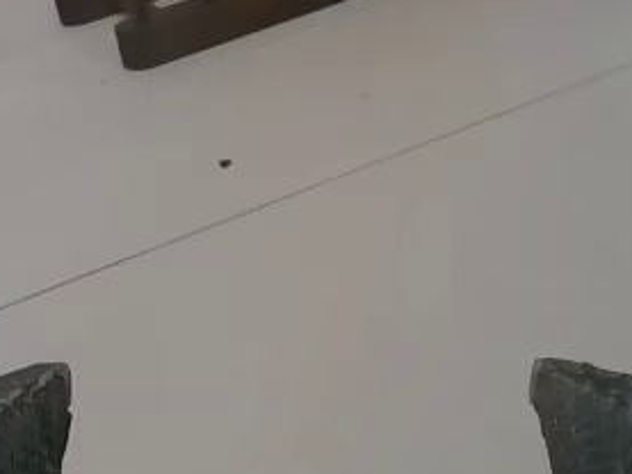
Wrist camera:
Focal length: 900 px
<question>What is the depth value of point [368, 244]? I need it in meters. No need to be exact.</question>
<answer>0.28 m</answer>
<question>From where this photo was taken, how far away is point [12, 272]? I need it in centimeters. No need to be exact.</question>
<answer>29 cm</answer>
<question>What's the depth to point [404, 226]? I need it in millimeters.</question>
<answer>282 mm</answer>
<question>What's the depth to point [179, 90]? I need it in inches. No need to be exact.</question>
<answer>16 in</answer>
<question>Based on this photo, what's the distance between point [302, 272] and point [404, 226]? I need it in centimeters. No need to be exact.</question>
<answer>4 cm</answer>
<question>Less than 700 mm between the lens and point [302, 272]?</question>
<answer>yes</answer>
